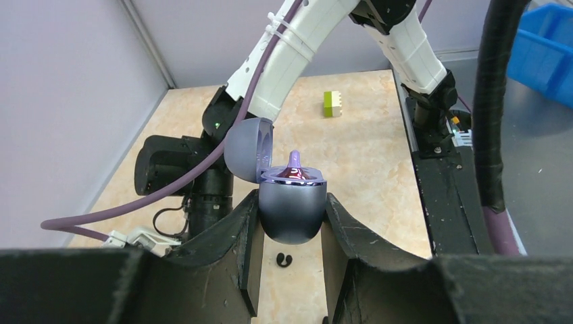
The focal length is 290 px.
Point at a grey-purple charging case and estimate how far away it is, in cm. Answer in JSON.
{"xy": [291, 198], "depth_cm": 10.6}
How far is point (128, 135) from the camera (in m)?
0.826
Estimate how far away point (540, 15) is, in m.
0.685
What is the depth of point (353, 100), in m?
0.758
